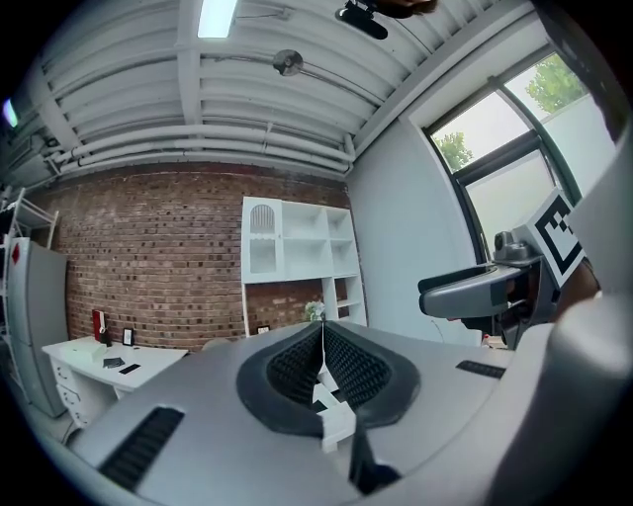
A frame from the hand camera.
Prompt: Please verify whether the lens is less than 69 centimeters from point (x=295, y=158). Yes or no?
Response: no

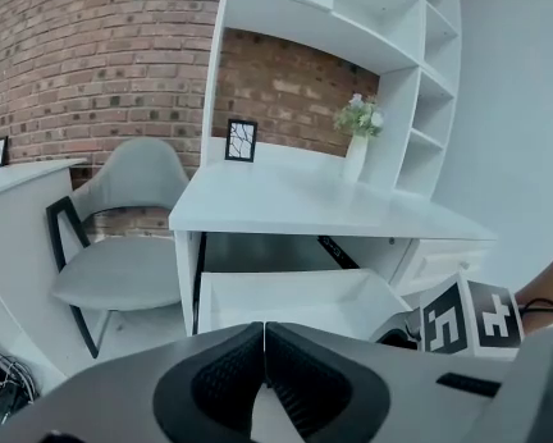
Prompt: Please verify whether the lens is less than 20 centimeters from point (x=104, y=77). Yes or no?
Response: no

